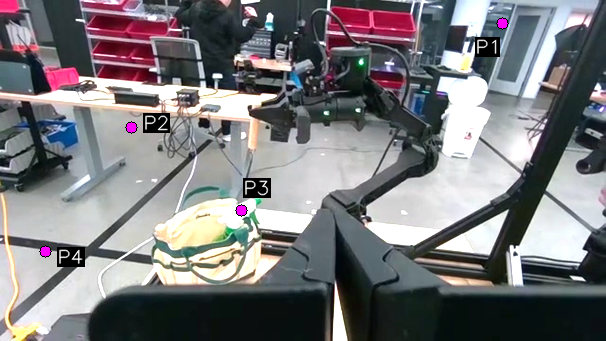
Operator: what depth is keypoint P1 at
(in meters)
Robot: 5.21 metres
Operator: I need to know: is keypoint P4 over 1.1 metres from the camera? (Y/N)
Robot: Y
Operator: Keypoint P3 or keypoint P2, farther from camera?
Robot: keypoint P2
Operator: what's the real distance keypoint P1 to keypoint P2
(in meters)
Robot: 6.08 metres
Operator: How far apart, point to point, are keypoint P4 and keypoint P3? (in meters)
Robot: 1.92 metres
